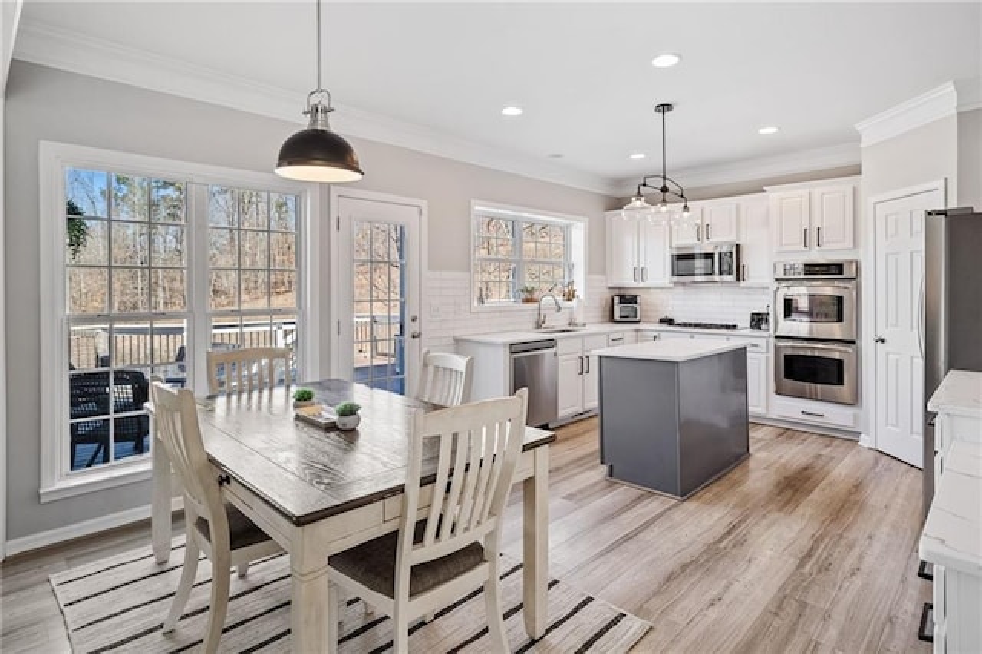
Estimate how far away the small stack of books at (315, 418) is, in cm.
233.2
